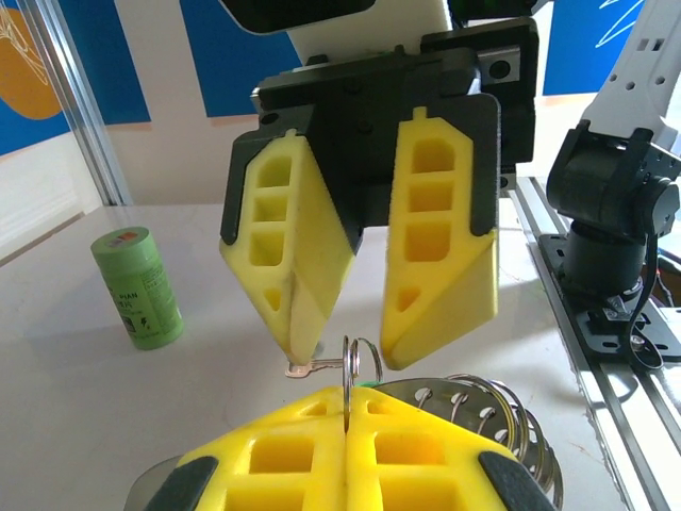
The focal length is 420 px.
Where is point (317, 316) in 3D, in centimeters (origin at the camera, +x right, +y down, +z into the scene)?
(-0.7, 1.8, 12.4)

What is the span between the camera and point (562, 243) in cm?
46.7

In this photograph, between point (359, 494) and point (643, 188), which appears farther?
point (643, 188)

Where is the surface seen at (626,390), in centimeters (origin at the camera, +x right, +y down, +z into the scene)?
(20.7, 9.8, 30.0)

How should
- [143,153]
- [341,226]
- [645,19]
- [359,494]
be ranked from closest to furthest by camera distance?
[359,494]
[341,226]
[645,19]
[143,153]

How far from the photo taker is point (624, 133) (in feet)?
1.02

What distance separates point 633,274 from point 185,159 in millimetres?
705

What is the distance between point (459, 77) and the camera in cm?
11.4

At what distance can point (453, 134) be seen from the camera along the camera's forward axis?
0.351ft

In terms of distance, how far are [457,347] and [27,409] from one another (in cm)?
36.3

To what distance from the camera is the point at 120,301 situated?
368mm

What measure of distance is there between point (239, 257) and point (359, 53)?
8.0cm

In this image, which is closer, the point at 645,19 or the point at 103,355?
the point at 645,19

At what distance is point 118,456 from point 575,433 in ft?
1.04

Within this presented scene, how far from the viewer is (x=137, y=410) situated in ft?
1.09

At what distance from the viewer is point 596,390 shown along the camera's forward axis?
303mm

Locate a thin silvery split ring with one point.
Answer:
(349, 362)

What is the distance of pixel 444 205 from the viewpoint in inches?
4.19
